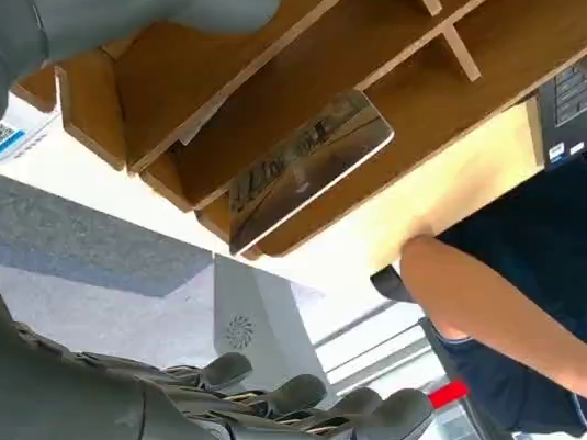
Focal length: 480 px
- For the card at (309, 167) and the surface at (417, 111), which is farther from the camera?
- Between the card at (309, 167) and the surface at (417, 111), the more distant from the lens is the surface at (417, 111).
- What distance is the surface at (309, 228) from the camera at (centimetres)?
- The picture puts the surface at (309, 228) at a depth of 17.4 cm.
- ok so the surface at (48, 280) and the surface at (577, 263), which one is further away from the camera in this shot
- Of the pair the surface at (48, 280) and the surface at (577, 263), the one farther out is the surface at (48, 280).
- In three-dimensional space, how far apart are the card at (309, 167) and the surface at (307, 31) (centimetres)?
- The direct distance between the card at (309, 167) and the surface at (307, 31) works out to 5.7 cm.
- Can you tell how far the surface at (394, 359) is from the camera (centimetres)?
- The distance between the lens and the surface at (394, 359) is 391.2 cm.
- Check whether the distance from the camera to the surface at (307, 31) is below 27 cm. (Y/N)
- Y
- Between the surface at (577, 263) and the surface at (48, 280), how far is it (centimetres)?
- The surface at (577, 263) lies at a distance from the surface at (48, 280) of about 174.8 cm.
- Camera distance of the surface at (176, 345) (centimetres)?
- Measured from the camera, the surface at (176, 345) is 282.2 cm away.
